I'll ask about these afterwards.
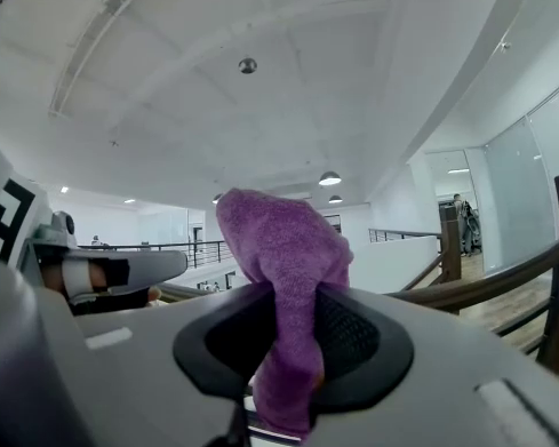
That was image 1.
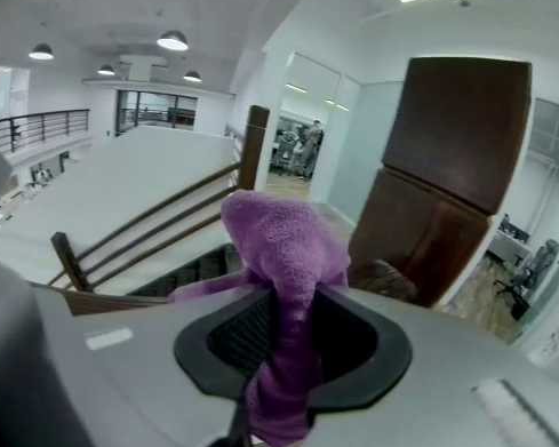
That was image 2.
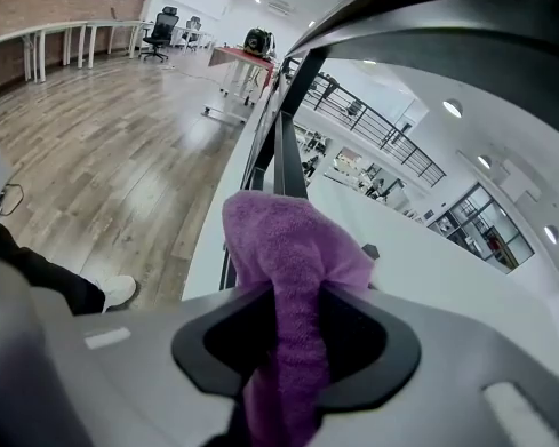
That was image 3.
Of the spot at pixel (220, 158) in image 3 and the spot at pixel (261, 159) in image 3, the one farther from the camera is the spot at pixel (220, 158) in image 3.
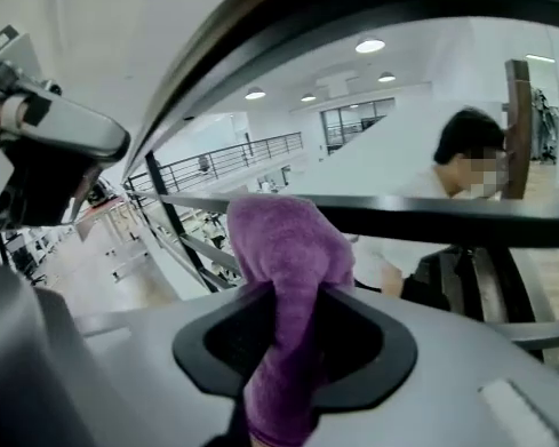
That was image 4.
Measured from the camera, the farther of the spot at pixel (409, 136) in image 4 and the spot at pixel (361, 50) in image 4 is the spot at pixel (361, 50) in image 4.
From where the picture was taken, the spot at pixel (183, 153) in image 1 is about 4.43 metres away.
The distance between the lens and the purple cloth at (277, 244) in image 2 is 0.10 metres.
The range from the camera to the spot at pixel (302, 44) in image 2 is 1.59 metres.
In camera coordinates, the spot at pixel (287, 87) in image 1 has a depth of 2.45 metres.
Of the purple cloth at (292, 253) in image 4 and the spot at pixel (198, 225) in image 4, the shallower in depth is the purple cloth at (292, 253) in image 4.
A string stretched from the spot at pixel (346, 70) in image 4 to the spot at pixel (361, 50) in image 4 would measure 3.51 metres.
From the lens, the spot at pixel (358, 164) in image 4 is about 1.43 metres away.
